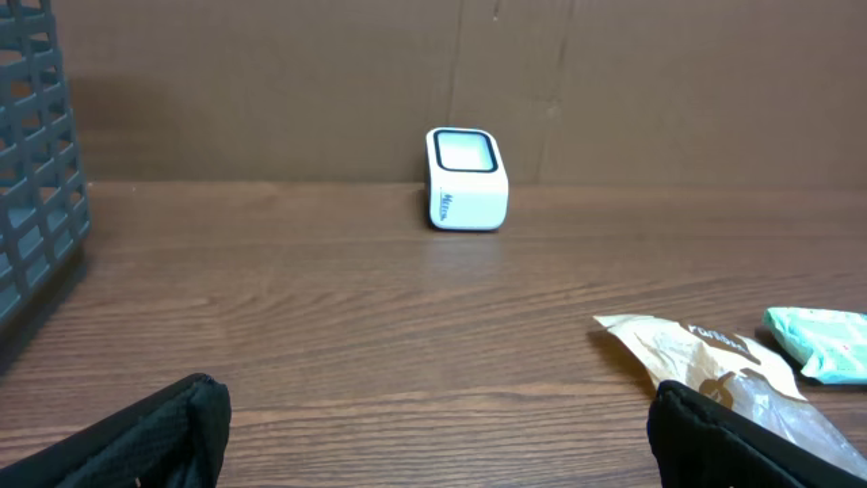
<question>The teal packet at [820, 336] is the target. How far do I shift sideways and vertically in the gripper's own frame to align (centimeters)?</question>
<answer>Shift 31.7cm right and 15.3cm down.</answer>
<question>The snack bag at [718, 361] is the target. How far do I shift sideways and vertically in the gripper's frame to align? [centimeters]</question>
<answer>Go 19.1cm right and 12.6cm down.</answer>
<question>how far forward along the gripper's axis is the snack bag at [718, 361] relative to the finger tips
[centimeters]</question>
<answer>Approximately 15.8cm.</answer>
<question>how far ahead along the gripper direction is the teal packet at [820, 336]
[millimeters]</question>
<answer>Approx. 219mm.</answer>
